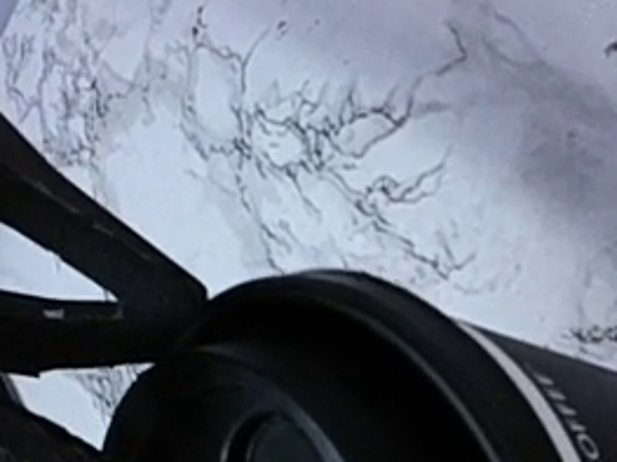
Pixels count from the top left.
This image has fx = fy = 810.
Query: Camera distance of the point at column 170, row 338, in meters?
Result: 0.134 m
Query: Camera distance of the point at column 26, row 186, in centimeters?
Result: 12.7 cm
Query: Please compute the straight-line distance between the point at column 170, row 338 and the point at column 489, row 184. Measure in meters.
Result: 0.127 m
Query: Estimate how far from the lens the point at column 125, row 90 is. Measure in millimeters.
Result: 397 mm
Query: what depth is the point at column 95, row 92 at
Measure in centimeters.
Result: 42.0 cm
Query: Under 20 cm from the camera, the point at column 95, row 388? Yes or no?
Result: no
